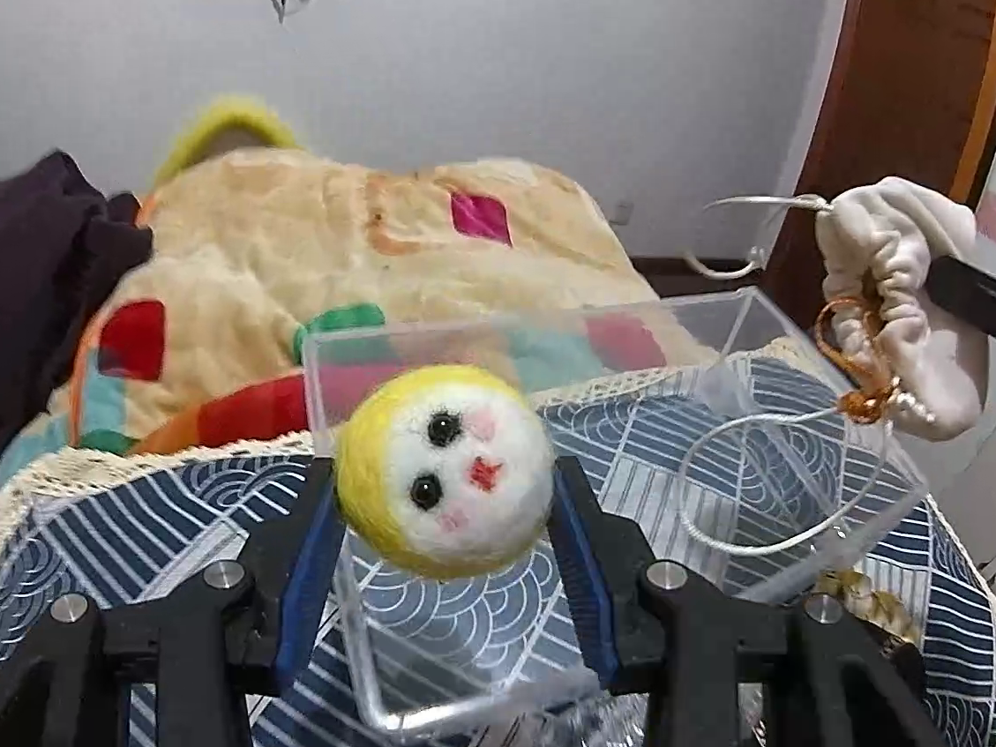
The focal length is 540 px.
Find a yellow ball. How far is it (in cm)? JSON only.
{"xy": [446, 456], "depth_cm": 9.9}
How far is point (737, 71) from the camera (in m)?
1.621
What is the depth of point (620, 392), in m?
0.314
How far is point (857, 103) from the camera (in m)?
1.554
